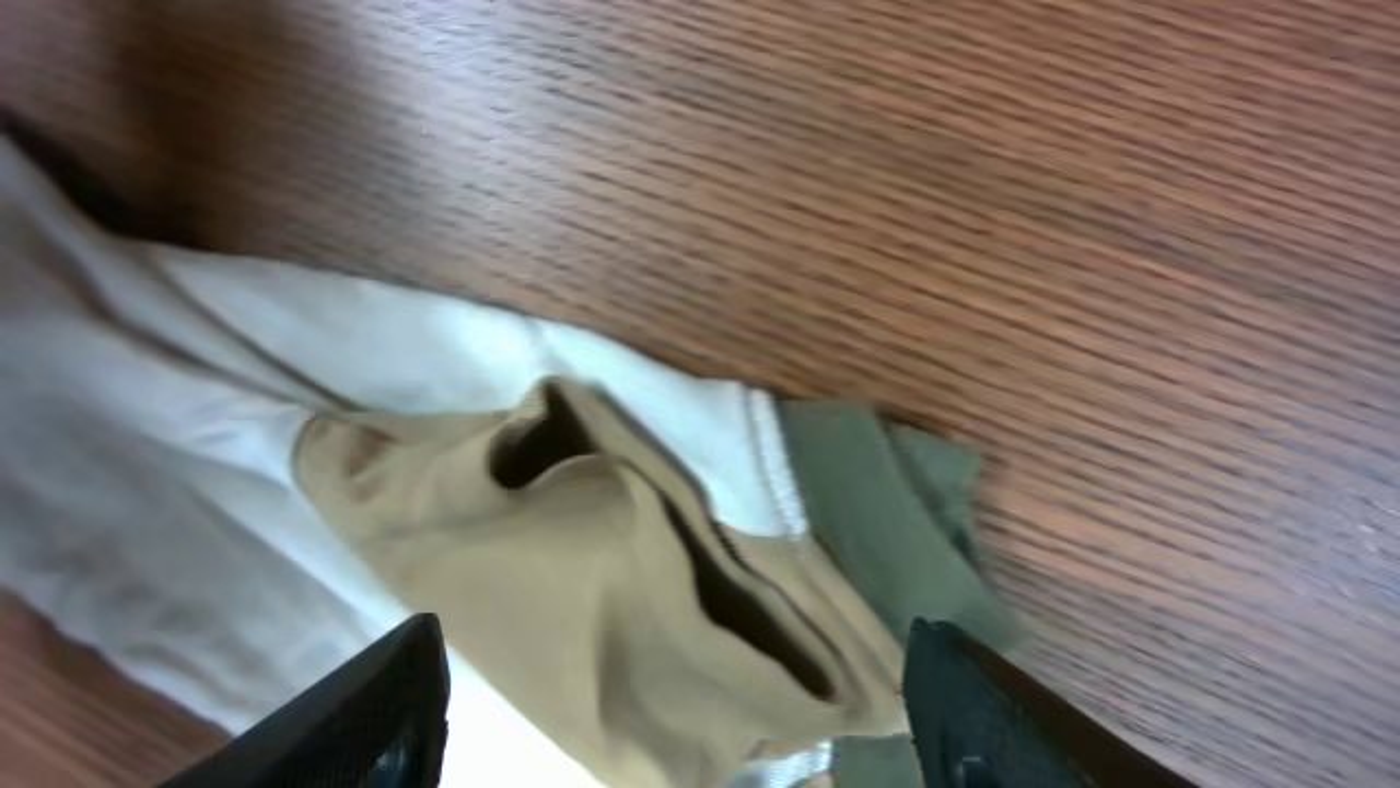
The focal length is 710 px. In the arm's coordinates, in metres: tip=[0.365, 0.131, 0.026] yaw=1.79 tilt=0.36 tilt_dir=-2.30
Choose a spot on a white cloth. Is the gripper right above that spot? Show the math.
White cloth: at (178, 351)
Spot straight below the gripper: (721, 586)
Offset right in the image ≈ -0.110 m
Offset up in the image ≈ 0.035 m
Image right, in the arm's axes = (cos(yaw), sin(yaw)) = (cos(1.79), sin(1.79)) = (-0.217, 0.976)
Image up, in the arm's axes = (-sin(yaw), cos(yaw)) = (-0.976, -0.217)
Move = offset right × image right + offset up × image up = -0.110 × (-0.217, 0.976) + 0.035 × (-0.976, -0.217) = (-0.010, -0.115) m
Goal = tip + move = (0.365, 0.131) + (-0.010, -0.115) = (0.355, 0.016) m
Distance to move = √((-0.010)² + (-0.115)²) = 0.115 m
Lined up (within 0.02 m)? 0.115 ≥ 0.02, so no
